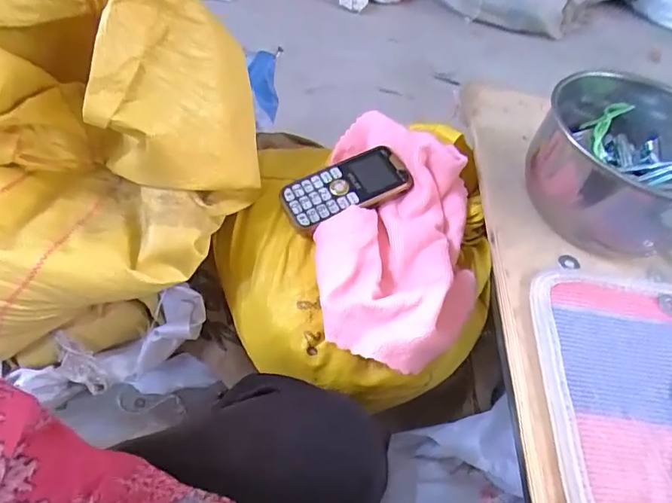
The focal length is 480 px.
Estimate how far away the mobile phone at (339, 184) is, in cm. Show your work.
Edge pixels: (286, 213), (403, 163)
True size across the line of sight ≈ 12.8 cm
Size in the image = √((403 − 286)² + (213 − 163)²) = 127 px
Distance from the camera = focal length × true size ÷ size in the image = 480 × 12.8 ÷ 127 = 48.4 cm
